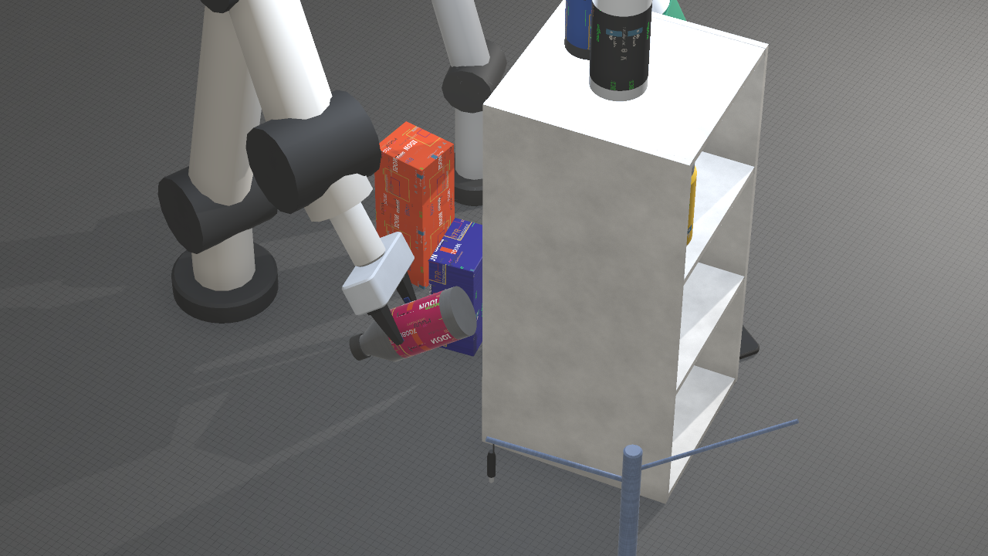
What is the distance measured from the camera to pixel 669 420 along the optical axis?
3131mm

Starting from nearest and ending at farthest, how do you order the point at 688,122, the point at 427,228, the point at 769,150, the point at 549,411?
the point at 688,122
the point at 549,411
the point at 427,228
the point at 769,150

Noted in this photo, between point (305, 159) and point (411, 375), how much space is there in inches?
20.00

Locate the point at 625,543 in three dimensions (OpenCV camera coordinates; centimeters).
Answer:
(14.8, 29.9, 297.1)

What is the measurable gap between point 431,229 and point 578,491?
435mm

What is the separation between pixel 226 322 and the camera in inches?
136.09

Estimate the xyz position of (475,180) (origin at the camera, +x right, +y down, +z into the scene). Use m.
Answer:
(-0.025, -0.134, 3.628)

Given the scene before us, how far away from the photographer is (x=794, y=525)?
10.502ft

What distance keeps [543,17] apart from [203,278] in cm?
79.0

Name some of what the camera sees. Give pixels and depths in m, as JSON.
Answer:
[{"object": "bottle", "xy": [420, 327], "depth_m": 3.067}]

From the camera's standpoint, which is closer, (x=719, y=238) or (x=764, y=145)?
(x=719, y=238)

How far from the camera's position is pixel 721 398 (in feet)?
10.991

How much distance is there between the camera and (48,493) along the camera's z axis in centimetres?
323.5

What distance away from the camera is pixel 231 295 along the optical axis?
3.452 m

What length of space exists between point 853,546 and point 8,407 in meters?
1.076

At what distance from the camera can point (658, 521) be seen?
126.17 inches

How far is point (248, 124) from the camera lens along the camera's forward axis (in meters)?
3.238

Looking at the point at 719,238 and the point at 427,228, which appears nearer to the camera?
the point at 719,238
